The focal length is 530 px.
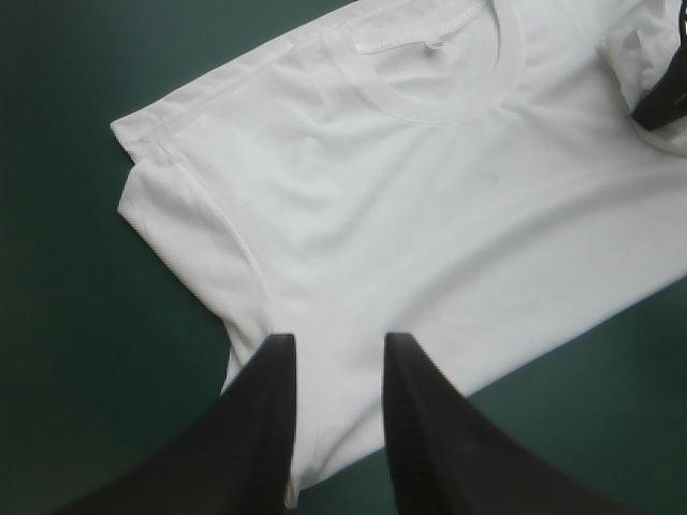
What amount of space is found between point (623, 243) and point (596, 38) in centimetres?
19.2

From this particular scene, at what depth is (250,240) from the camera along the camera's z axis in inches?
15.56

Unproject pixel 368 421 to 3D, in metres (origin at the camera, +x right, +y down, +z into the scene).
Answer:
(0.020, 0.130, 0.365)

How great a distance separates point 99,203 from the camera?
0.409m

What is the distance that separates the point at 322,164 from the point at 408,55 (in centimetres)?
13.1

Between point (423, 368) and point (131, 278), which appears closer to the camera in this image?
point (423, 368)

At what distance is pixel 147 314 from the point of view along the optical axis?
0.382 meters

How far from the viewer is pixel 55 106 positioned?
432mm

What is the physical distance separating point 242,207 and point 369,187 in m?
0.101

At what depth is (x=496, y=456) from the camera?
7.1cm

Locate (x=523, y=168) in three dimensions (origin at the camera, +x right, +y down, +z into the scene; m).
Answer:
(0.151, -0.051, 0.437)

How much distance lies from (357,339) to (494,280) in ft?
0.377

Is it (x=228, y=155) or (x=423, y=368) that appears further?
(x=228, y=155)

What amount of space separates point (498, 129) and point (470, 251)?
0.113m

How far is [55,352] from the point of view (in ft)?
1.213

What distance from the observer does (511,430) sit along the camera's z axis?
37.3cm

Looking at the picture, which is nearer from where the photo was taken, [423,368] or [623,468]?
[423,368]

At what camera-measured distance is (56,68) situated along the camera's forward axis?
0.443 metres

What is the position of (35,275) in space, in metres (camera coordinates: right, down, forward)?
(-0.219, 0.032, 0.388)

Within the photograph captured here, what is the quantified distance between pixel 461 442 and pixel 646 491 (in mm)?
381

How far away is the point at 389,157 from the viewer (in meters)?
0.432
